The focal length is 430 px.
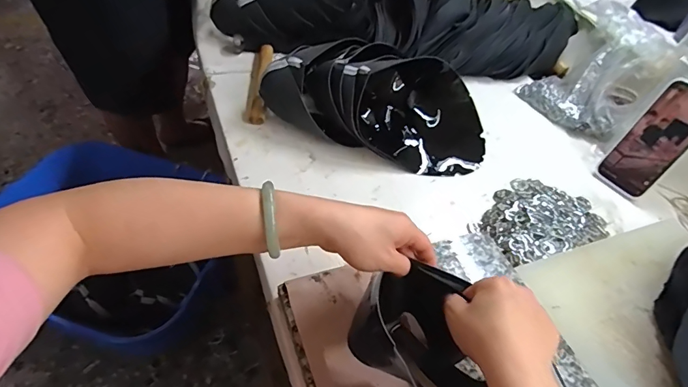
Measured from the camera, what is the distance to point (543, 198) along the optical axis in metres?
0.63

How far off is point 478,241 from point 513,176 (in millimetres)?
178

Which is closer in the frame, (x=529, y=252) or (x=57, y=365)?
(x=529, y=252)

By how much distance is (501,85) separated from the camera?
2.755 feet

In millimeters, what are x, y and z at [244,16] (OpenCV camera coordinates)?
(-188, -333, 840)

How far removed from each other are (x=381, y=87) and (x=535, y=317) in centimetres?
47.5

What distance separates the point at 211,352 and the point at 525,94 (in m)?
0.97

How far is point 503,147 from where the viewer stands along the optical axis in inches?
28.60

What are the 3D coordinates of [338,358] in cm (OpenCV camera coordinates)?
(-0.6, 16.7, 42.7)

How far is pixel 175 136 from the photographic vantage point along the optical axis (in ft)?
5.32

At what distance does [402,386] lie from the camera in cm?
40.9

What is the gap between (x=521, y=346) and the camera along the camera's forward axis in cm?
31.0

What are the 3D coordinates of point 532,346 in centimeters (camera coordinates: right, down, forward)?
(13.9, 11.3, 31.2)

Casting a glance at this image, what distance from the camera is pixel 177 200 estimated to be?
1.147 ft

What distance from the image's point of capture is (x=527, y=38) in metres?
0.84

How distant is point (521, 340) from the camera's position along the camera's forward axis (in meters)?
0.31

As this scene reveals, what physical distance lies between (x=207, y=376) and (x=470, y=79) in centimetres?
94.8

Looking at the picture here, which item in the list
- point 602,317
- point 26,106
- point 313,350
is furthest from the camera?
point 26,106

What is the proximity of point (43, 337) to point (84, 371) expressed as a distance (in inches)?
5.70

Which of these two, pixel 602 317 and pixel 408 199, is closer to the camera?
pixel 602 317

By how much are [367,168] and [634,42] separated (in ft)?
1.57

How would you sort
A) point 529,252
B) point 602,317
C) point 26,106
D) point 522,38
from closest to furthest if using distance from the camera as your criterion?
point 602,317, point 529,252, point 522,38, point 26,106

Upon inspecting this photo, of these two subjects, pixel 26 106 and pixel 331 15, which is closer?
pixel 331 15
